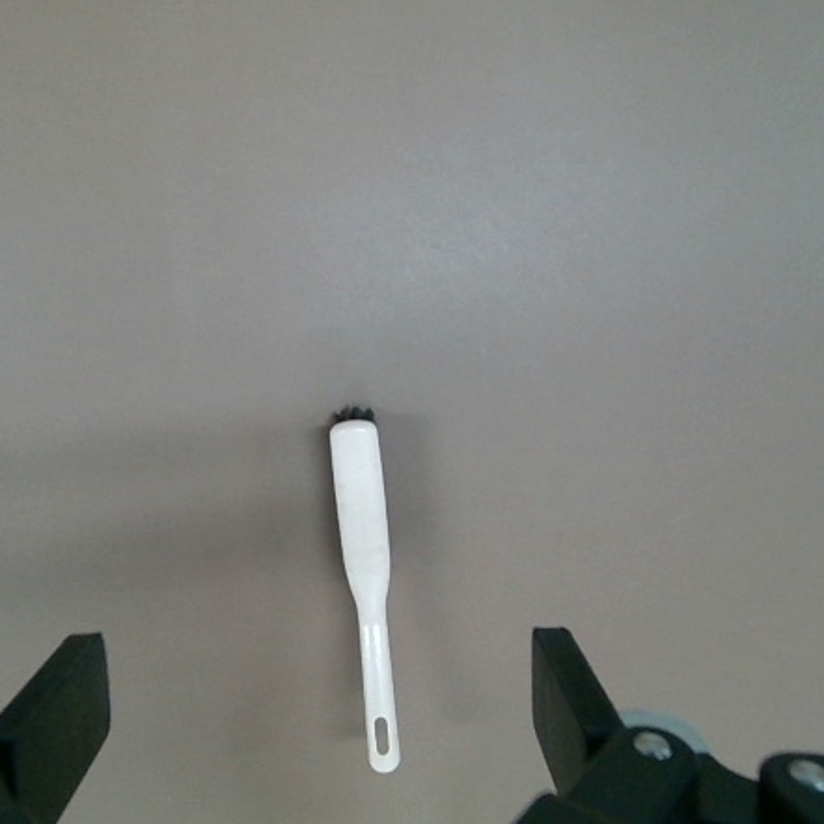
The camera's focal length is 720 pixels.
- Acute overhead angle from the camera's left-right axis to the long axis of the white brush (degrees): 85
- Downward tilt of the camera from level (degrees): 81
